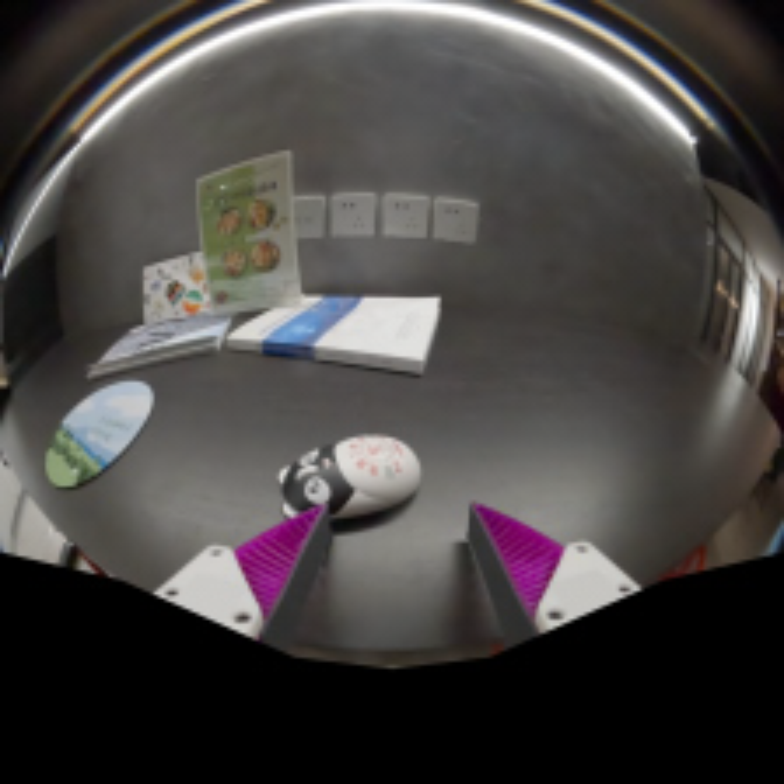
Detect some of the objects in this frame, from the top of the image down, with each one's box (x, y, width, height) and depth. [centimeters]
green menu sign: [196, 150, 105, 165]; 45.0 cm
white wall socket: [329, 192, 49, 46]; 53.1 cm
white wall socket: [382, 192, 48, 46]; 53.3 cm
white wall socket: [434, 196, 46, 49]; 53.6 cm
white wall socket: [294, 196, 32, 42]; 52.2 cm
white patterned card: [144, 252, 66, 74]; 54.1 cm
white book: [228, 298, 213, 76]; 42.5 cm
stacked booklet: [88, 315, 143, 63]; 46.0 cm
panda computer mouse: [280, 434, 140, 84]; 18.6 cm

